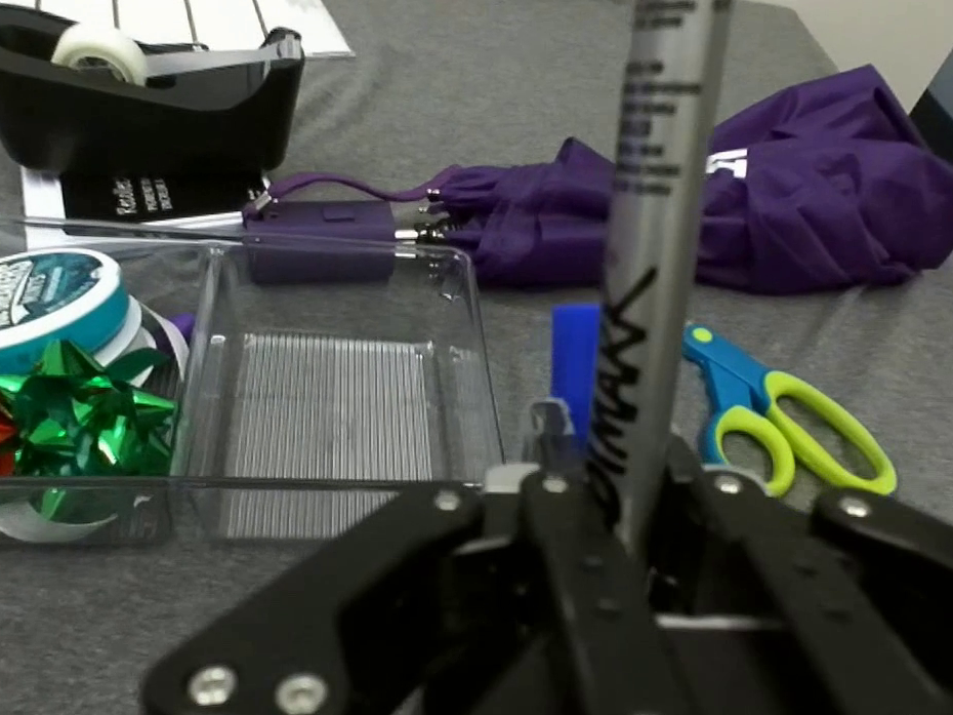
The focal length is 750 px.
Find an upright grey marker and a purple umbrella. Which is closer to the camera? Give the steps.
Upright grey marker: pixel (662, 195), depth ≈ 11.6 cm
Purple umbrella: pixel (818, 214), depth ≈ 41.6 cm
Comparison: 11.6 < 41.6
Closer: upright grey marker
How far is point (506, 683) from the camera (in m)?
0.086
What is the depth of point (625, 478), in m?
0.135
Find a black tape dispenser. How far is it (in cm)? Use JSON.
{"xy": [131, 113], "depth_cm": 36.8}
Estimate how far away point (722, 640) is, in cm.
9.4
